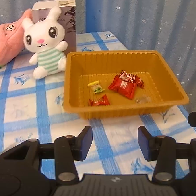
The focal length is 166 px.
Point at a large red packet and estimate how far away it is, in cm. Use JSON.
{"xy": [124, 85], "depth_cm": 42.1}
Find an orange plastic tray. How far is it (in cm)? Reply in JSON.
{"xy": [175, 81], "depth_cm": 39.7}
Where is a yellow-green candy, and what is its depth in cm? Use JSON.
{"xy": [95, 86], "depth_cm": 43.2}
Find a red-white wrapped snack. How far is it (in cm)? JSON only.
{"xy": [131, 76], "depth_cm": 46.8}
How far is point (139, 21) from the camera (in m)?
0.72
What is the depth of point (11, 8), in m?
0.57
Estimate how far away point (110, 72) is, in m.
0.49
